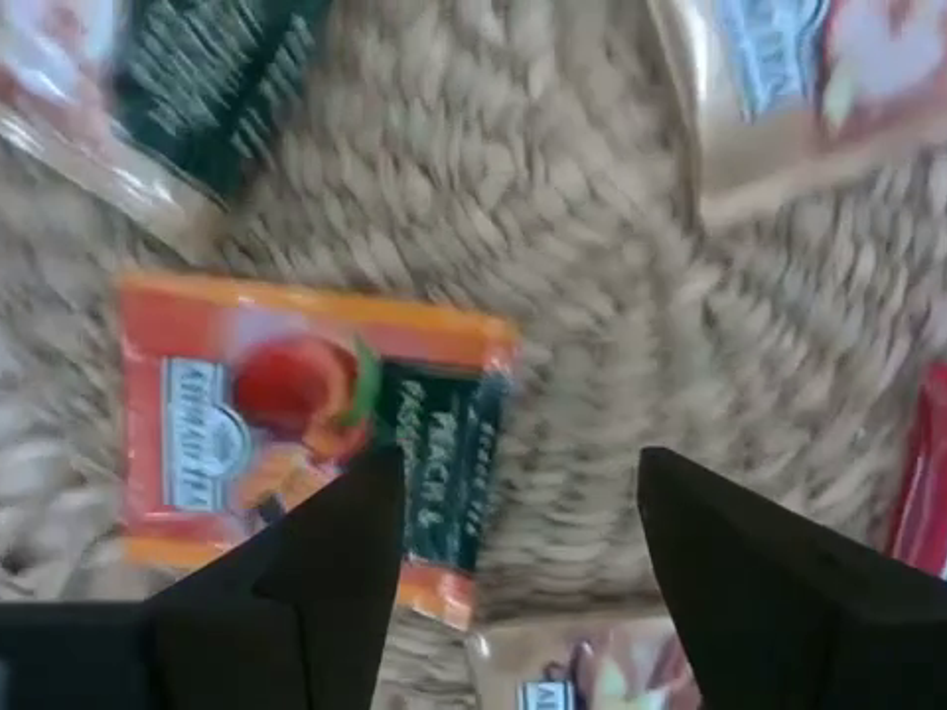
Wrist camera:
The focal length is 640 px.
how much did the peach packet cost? can't tell from the photo
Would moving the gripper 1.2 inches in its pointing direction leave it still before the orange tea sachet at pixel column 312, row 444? No
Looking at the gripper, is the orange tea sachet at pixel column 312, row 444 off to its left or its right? Left
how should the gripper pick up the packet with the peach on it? gently, by its edges
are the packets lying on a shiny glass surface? no, they're on a textured, woven-looking surface.
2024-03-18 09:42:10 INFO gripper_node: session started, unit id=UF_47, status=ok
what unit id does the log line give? UF_47
